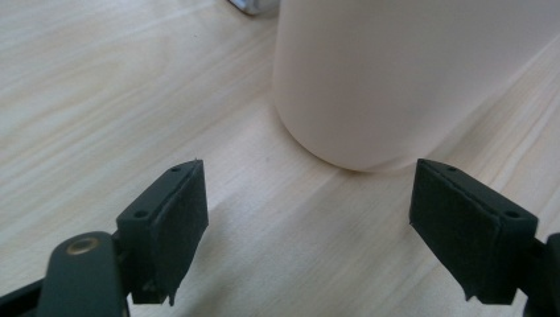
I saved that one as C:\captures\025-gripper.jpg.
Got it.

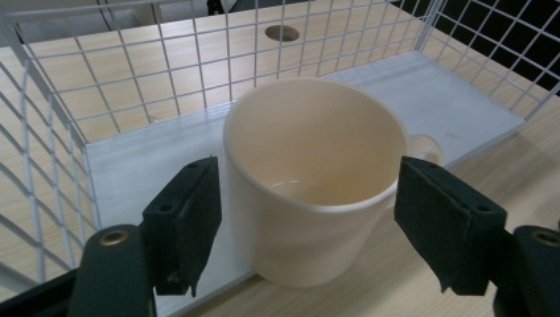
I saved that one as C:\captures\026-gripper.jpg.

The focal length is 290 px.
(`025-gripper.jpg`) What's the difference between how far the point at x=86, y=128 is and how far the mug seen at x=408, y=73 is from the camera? It's 1.9 inches deeper.
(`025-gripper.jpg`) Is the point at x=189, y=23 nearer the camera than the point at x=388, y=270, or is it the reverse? The point at x=388, y=270 is closest.
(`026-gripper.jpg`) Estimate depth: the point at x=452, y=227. Close to 2.8 inches.
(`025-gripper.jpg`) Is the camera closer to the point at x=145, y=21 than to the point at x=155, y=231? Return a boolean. False
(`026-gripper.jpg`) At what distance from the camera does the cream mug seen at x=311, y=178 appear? It's about 8.2 inches away.
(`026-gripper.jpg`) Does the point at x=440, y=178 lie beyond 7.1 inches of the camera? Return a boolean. False
